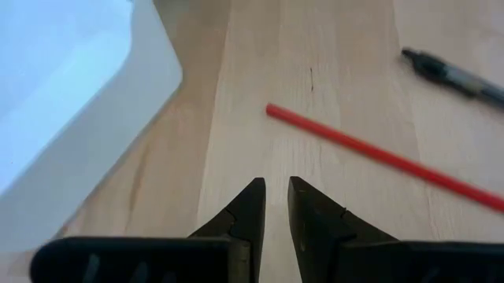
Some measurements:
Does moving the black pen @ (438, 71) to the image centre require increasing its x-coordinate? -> no
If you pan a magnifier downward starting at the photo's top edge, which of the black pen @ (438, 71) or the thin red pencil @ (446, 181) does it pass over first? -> the black pen
